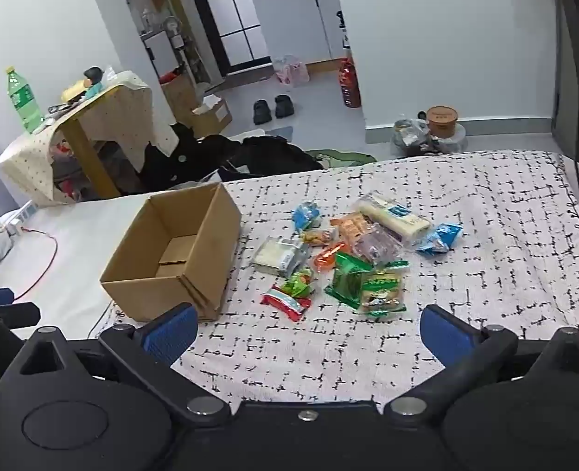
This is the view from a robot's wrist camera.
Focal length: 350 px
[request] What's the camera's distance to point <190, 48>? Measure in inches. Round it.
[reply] 114 inches
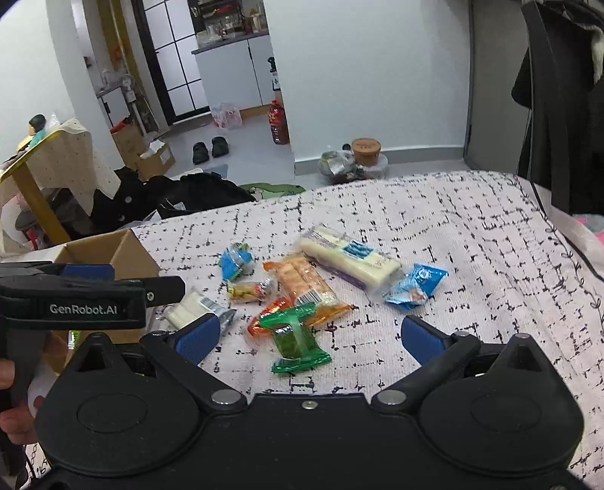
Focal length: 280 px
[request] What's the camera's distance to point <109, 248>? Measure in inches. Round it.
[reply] 12 inches
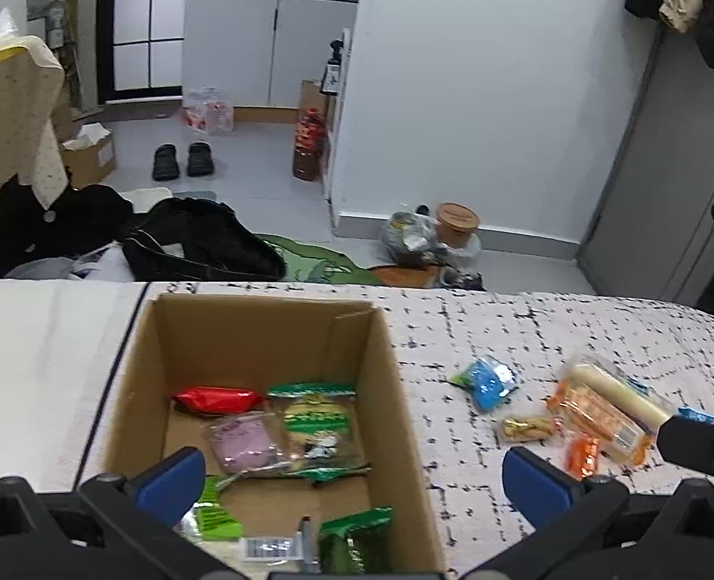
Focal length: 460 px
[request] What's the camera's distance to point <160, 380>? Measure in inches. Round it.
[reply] 11 inches
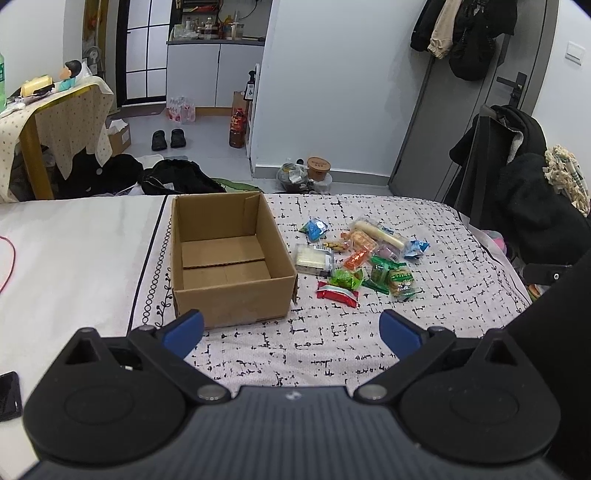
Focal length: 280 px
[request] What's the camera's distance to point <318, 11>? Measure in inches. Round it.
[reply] 39 inches
